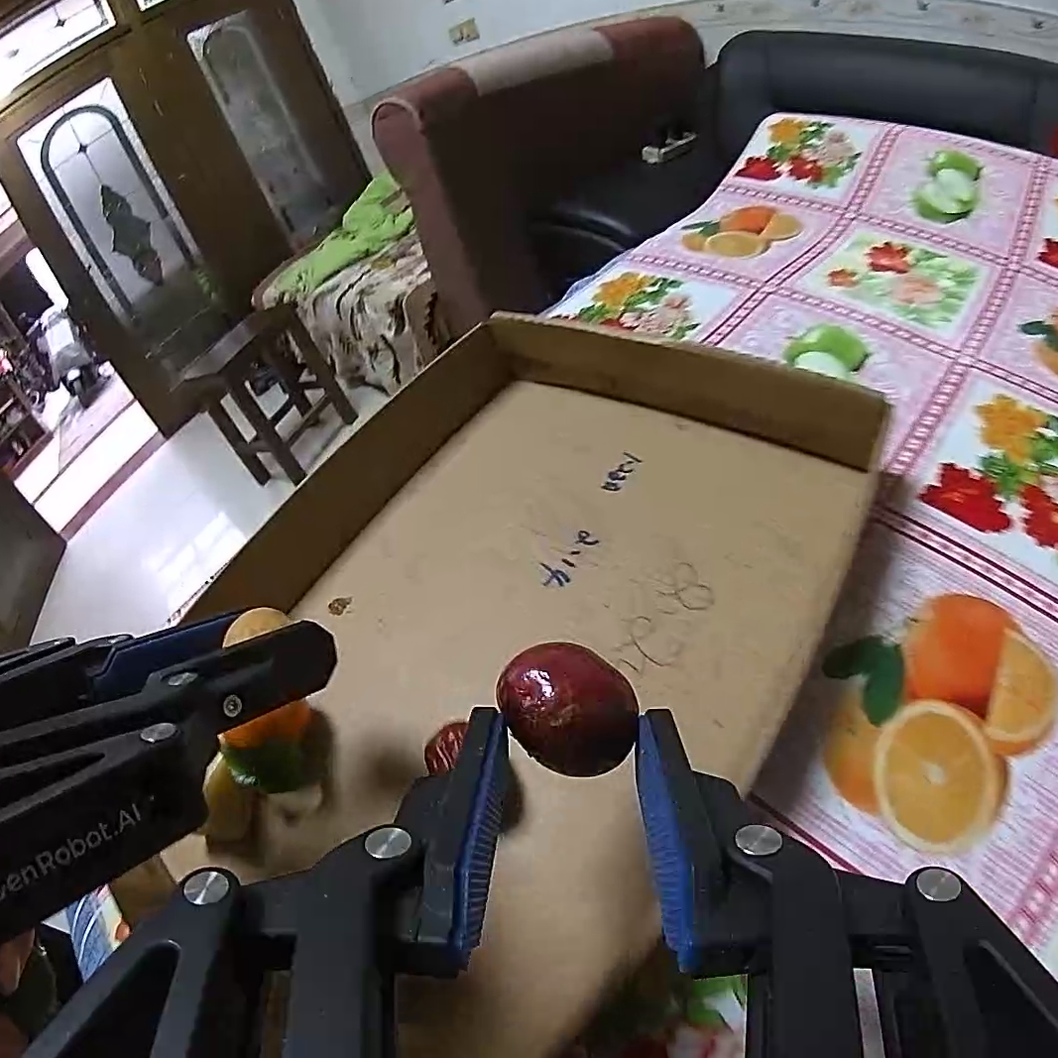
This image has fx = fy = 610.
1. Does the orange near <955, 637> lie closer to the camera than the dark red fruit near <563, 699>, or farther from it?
farther
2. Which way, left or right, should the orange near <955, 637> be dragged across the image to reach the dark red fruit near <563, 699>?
left
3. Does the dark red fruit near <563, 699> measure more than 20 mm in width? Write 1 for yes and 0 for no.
1
